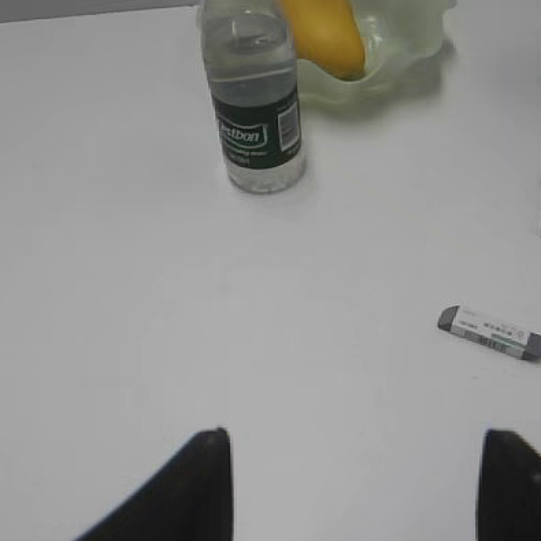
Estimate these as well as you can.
Prompt: Taking the eraser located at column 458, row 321 as the fixed target, in which direction, right or left, must the bottle travel within the frame?
Response: right

Prompt: If the gripper travels 0.55 m the way it's pointing, do its fingertips pass the point level with the eraser? Answer yes or no.
Response: yes

Prompt: As the frame is displayed, does the eraser sit down or up from the bottle?
Response: down

Prompt: With a forward move of 0.23 m, do the fingertips end up beyond where they'd be level with the bottle? Answer yes or no.
Response: no

